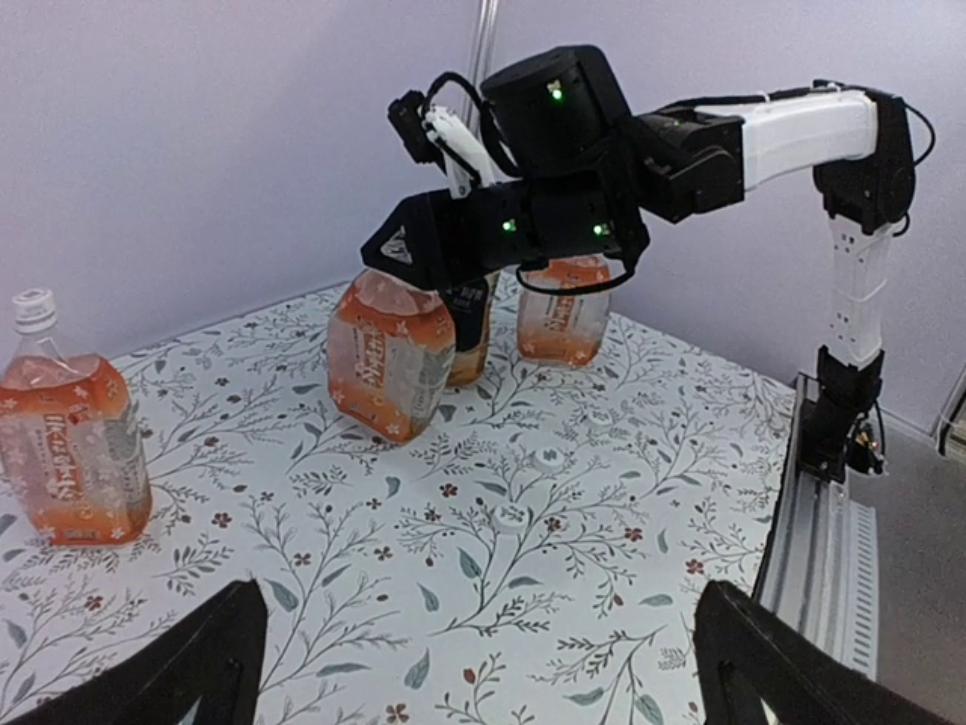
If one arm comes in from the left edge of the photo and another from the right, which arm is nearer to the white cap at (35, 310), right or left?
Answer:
left
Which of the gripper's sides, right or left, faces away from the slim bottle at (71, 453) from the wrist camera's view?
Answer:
right
